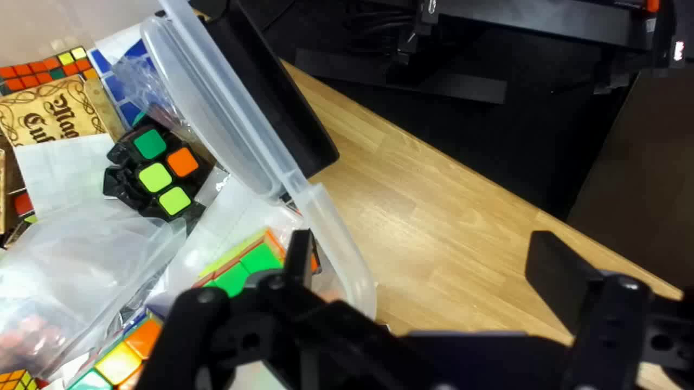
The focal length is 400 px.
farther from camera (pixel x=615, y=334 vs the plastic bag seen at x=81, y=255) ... plastic bag seen at x=81, y=255
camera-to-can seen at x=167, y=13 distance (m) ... not in this picture
